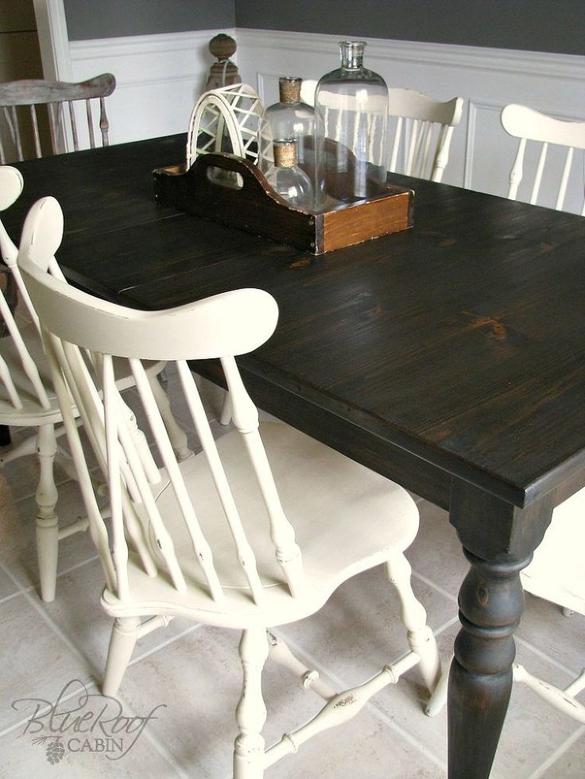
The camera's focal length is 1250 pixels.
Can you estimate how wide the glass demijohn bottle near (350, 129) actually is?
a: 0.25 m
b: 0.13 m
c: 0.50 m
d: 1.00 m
b

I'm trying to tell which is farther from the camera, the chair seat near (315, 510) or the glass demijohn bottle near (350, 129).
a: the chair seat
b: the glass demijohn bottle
b

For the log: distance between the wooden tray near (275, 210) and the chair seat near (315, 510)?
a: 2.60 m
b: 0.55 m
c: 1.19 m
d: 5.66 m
b

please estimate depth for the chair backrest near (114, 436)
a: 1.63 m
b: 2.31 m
a

